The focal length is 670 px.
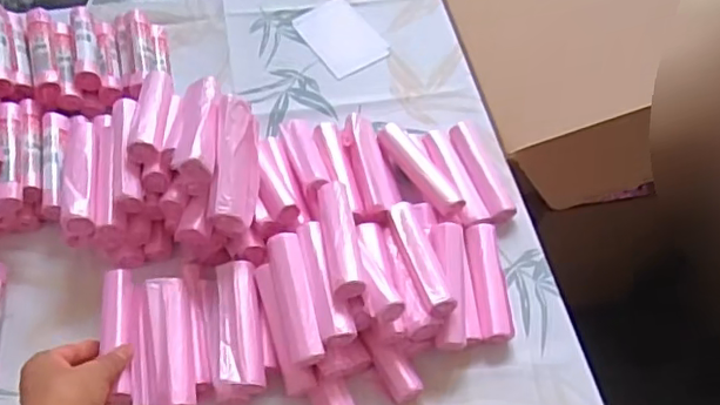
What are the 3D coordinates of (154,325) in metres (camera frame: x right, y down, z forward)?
(-0.184, 0.110, 0.584)

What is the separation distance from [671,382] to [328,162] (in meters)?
0.598

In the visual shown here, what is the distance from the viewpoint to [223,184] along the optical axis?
0.609 meters

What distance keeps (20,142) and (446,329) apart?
0.467 m

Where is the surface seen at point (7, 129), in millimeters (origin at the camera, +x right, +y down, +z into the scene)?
(-361, -75, 671)

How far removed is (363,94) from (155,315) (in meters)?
0.373

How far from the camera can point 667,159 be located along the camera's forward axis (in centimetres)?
70.6

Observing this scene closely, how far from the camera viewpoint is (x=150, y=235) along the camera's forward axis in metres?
0.652

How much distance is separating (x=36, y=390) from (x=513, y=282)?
45.0 centimetres

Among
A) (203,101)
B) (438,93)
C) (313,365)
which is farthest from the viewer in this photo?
(438,93)

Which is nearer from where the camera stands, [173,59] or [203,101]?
[203,101]

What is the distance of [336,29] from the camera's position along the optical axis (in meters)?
0.869

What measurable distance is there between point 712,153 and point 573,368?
0.818 feet

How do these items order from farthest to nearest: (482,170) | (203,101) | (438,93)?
(438,93) > (482,170) > (203,101)

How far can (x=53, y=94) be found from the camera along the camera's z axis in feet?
2.357

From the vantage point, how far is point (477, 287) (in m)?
0.660

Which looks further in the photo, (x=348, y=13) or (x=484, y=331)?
(x=348, y=13)

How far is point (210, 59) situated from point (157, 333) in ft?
1.291

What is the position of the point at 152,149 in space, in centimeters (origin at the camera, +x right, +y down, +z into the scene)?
(-19.6, -5.0, 62.3)

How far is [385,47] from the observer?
2.797 ft

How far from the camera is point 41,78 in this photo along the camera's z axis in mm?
709

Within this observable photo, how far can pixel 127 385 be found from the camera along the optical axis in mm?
559

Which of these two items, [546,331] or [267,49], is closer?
[546,331]
